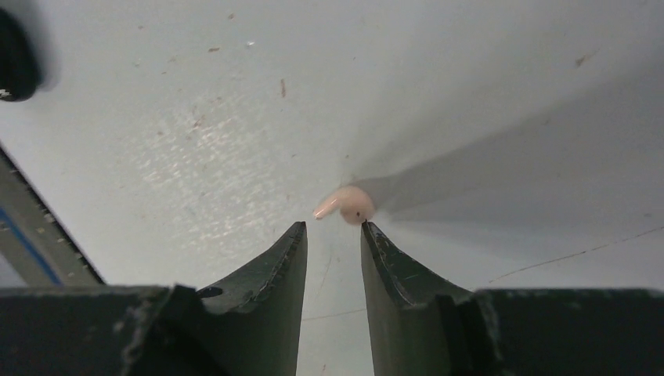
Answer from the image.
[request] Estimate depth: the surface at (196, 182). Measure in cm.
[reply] Roughly 19.0 centimetres
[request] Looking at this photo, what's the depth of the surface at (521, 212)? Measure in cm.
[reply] Roughly 13.1 centimetres
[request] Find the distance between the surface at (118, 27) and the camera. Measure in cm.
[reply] Roughly 16.5 centimetres
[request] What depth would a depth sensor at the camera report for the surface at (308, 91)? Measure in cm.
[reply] Roughly 14.2 centimetres
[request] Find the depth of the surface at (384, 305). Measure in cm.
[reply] Roughly 7.5 centimetres
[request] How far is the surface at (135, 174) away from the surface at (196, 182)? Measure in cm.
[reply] Roughly 4.9 centimetres
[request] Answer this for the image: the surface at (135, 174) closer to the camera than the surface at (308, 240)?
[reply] No
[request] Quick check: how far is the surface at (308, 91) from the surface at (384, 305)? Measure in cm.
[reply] Roughly 9.8 centimetres
